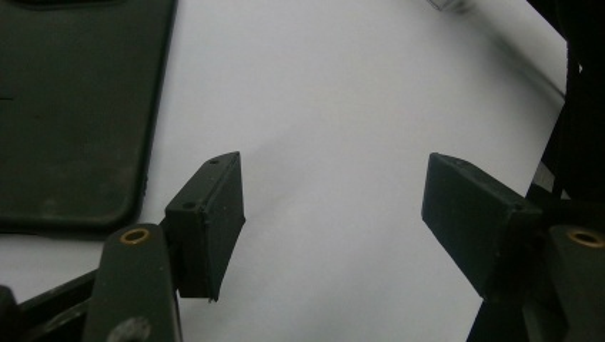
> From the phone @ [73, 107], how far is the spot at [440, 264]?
0.207 m
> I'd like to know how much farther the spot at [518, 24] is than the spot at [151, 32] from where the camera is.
0.240 m
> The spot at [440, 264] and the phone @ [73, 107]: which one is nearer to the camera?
The phone @ [73, 107]
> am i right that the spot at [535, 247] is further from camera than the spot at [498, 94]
No
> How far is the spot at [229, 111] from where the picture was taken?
0.170 m
